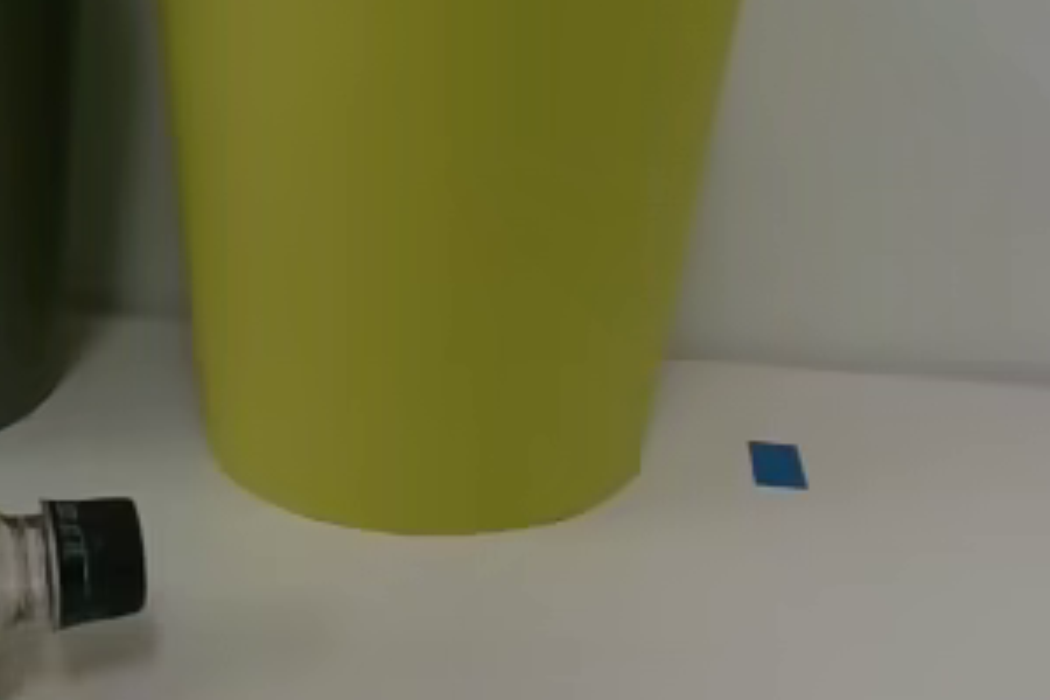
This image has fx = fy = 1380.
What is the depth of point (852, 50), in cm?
56.5
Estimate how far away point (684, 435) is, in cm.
53.5
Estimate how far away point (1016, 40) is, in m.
0.56
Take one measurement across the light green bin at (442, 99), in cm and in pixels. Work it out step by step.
Actual span ≈ 16.4 cm
Edges: (173, 104), (696, 174)
Span in the image = √((696 - 173)² + (174 - 104)²) = 528 px
